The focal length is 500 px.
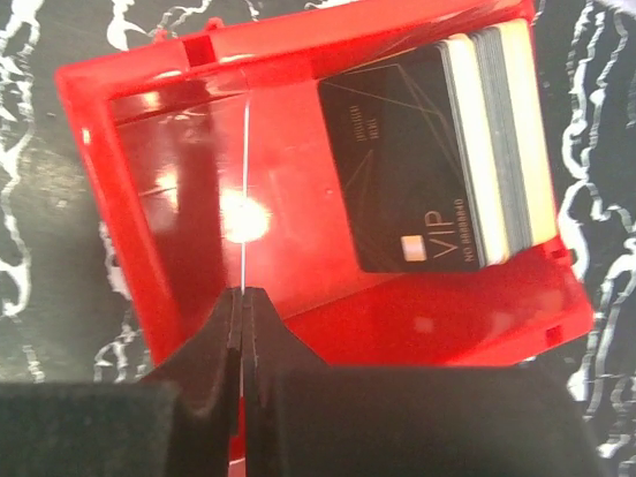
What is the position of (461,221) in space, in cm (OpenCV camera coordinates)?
(4.7, -0.6, 17.4)

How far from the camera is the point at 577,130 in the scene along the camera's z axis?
272 mm

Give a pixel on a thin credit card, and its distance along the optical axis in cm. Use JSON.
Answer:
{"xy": [245, 181], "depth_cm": 20.4}

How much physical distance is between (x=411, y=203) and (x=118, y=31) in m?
0.128

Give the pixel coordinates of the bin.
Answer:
(153, 228)

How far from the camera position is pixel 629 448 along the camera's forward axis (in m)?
0.322

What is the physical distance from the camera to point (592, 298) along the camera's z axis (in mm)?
293

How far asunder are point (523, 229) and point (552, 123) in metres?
0.116

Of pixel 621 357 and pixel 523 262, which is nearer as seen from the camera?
pixel 523 262

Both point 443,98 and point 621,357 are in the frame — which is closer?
point 443,98

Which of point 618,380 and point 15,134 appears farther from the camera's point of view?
point 618,380

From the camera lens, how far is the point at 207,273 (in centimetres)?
20.3

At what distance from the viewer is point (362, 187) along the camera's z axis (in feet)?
0.679

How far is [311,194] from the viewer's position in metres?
0.215

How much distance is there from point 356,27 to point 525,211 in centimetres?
8.4

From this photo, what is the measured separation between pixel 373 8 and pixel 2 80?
0.134m

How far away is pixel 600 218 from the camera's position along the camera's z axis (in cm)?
28.7

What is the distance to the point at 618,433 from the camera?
31.6 centimetres

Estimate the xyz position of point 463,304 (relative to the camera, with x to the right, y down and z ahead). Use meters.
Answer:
(0.052, 0.024, 0.190)
